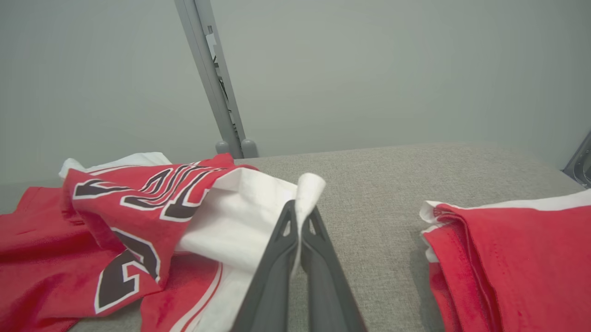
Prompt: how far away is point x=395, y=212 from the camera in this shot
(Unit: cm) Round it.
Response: It's about 20 centimeters away.

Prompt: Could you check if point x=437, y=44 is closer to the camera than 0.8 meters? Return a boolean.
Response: True

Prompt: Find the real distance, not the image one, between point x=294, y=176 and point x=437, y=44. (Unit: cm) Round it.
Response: The distance is about 46 centimeters.

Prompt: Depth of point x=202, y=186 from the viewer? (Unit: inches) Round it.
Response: 5 inches.

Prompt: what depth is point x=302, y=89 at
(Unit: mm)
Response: Estimated at 535 millimeters.

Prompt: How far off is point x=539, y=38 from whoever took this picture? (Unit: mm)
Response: I'd say 437 millimeters.

